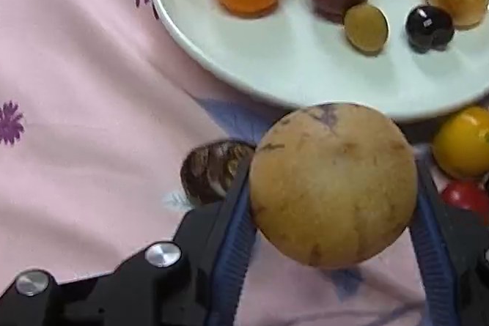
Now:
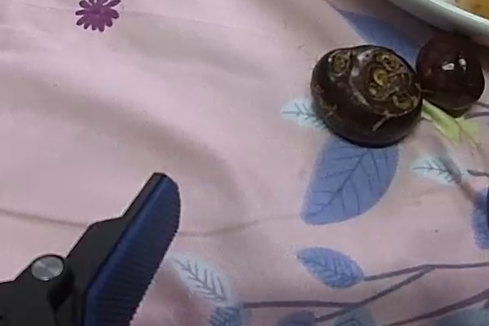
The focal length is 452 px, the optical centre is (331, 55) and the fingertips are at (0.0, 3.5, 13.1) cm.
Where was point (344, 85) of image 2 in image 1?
[203, 179]
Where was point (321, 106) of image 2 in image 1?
[190, 197]
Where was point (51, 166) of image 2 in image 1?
out of view
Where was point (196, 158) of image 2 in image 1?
[95, 249]
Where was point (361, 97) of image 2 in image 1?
[219, 188]
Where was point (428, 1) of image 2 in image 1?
[273, 91]
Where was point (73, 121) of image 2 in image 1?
out of view
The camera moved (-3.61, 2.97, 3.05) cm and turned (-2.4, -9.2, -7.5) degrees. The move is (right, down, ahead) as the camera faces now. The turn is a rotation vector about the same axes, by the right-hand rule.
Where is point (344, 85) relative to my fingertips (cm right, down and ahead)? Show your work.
In image 1: (203, 179)
Lens distortion: too large to triangulate
Estimated depth ≈ 16.6 cm
Right of the camera = (x - centre x) · depth / focal length = (344 - 331) · 16.6 / 452 = 0.5 cm
Down from the camera = (y - centre y) · depth / focal length = (85 - 55) · 16.6 / 452 = 1.1 cm
Offset = (right, down, depth) - fingertips = (0.5, 1.1, 16.6) - (0.0, 3.5, 13.1) = (0.5, -2.4, 3.5) cm
Would the fingertips close on that exact spot? no
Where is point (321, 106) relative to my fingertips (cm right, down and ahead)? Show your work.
In image 1: (190, 197)
Lens distortion: too large to triangulate
Estimated depth ≈ 16.9 cm
Right of the camera = (x - centre x) · depth / focal length = (321 - 331) · 16.9 / 452 = -0.4 cm
Down from the camera = (y - centre y) · depth / focal length = (106 - 55) · 16.9 / 452 = 1.9 cm
Offset = (right, down, depth) - fingertips = (-0.4, 1.9, 16.9) - (0.0, 3.5, 13.1) = (-0.4, -1.6, 3.8) cm
Would the fingertips close on that exact spot? no
